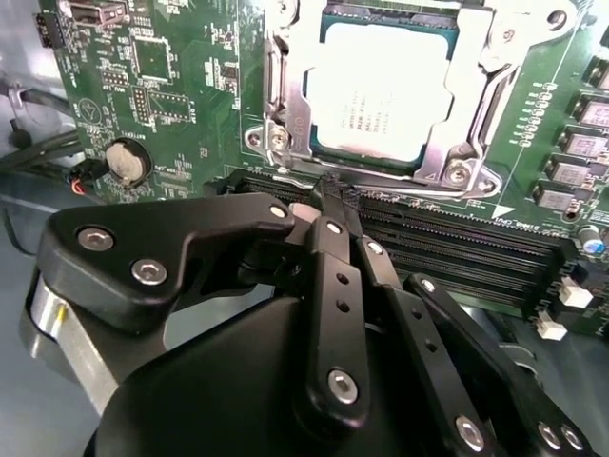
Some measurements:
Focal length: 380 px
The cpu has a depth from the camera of 5.0 inches.
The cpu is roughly 1.9 inches across.
